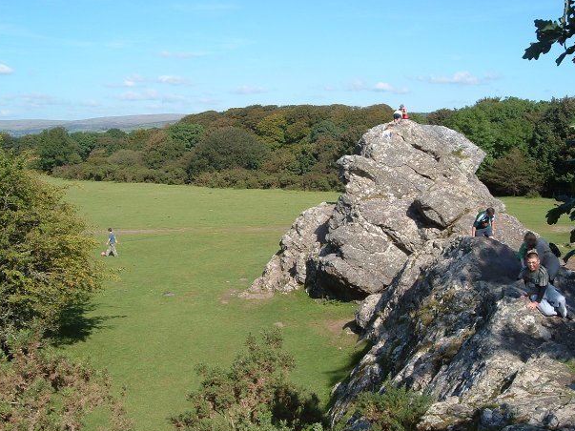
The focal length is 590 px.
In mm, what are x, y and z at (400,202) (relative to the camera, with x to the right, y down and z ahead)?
(5155, -590, 27156)

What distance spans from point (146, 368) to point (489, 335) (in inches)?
543

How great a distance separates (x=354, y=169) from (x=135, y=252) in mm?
19257

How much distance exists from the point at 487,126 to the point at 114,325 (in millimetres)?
59207

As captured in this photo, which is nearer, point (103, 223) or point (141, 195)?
point (103, 223)

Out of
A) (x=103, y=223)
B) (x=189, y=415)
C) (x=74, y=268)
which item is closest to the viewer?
(x=189, y=415)

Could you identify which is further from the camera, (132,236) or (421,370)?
(132,236)

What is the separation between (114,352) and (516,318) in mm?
16267

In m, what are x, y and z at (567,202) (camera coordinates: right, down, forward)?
(3.73, -0.17, 7.88)

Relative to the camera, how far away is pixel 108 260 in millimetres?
38174

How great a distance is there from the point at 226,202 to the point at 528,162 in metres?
34.1

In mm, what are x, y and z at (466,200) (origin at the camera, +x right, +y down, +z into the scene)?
(7882, -650, 26047)

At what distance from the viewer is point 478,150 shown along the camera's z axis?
3010 cm

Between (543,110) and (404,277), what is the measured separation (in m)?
68.1

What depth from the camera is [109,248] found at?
39.3 metres

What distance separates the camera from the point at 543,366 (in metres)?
8.94

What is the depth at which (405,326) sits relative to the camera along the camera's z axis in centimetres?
1459

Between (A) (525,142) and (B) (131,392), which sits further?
(A) (525,142)

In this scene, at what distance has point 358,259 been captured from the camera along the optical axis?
2570 cm

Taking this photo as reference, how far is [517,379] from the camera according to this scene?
8641 mm

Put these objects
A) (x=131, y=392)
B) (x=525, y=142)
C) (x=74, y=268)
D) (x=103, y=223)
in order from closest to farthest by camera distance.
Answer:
1. (x=131, y=392)
2. (x=74, y=268)
3. (x=103, y=223)
4. (x=525, y=142)

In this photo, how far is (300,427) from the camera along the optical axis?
10439mm

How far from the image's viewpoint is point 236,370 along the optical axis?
11387 mm
